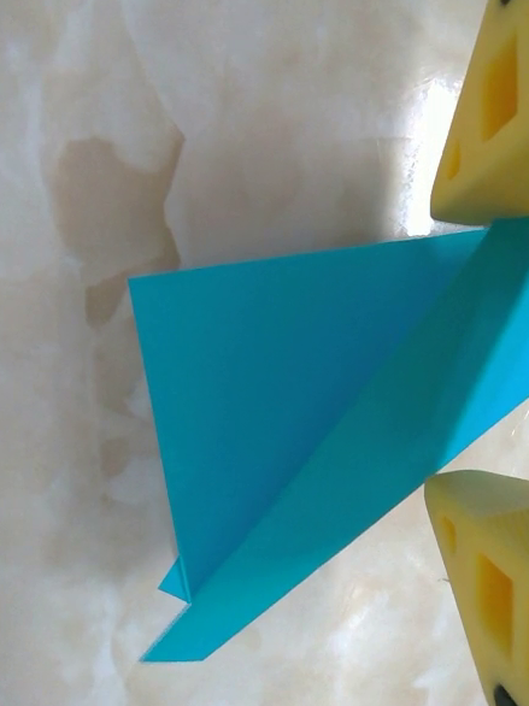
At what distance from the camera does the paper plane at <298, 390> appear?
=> 4.0 inches
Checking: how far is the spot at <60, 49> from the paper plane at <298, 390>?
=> 3.4 inches
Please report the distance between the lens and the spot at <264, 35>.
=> 4.1 inches
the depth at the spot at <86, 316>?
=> 4.2 inches
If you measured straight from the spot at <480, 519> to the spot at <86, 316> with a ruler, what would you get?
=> 3.4 inches
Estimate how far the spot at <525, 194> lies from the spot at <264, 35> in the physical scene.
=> 2.7 inches
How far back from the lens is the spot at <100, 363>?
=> 4.3 inches
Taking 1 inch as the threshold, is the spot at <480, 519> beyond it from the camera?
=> yes
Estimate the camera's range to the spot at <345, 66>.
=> 4.3 inches
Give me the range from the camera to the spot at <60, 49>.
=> 3.8 inches
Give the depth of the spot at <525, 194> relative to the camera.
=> 3.0 inches
